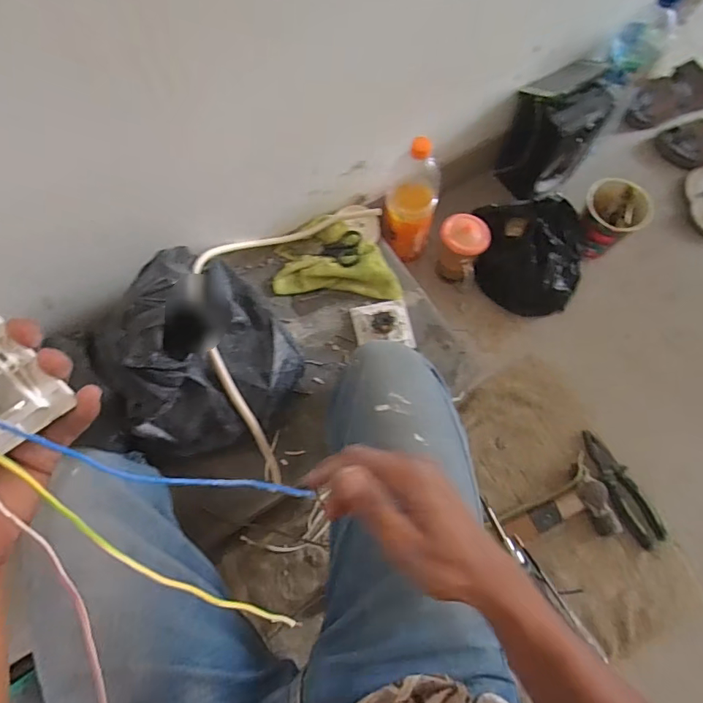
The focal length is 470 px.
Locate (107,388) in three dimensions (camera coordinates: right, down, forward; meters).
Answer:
(-0.289, 0.044, 0.559)

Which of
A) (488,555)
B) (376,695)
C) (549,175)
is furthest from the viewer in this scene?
(549,175)

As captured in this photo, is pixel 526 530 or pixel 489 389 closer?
pixel 526 530

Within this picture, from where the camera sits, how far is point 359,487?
0.290 meters

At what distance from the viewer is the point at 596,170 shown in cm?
101.0

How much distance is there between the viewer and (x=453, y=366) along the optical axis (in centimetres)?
73.1

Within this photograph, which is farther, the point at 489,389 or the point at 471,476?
the point at 489,389

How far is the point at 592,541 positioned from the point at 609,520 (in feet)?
0.136

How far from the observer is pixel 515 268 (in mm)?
835

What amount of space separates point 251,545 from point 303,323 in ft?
1.154

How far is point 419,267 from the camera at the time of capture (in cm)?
90.1

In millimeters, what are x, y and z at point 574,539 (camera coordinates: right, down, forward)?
(342, 288, 721)

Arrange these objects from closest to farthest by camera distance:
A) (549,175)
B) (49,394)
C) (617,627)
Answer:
1. (49,394)
2. (617,627)
3. (549,175)

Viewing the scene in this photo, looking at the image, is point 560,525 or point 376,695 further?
point 560,525

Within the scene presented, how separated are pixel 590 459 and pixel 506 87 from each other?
633 mm

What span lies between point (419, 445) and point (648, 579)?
0.497m

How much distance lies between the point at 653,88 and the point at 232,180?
0.892m

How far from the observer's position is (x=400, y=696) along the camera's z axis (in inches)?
15.03

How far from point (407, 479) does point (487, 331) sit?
588mm

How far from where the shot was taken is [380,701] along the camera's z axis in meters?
0.381

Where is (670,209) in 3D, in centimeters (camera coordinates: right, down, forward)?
(66.0, -29.4, 97.4)

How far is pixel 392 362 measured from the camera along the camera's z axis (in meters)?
0.581

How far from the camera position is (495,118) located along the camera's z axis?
2.712ft
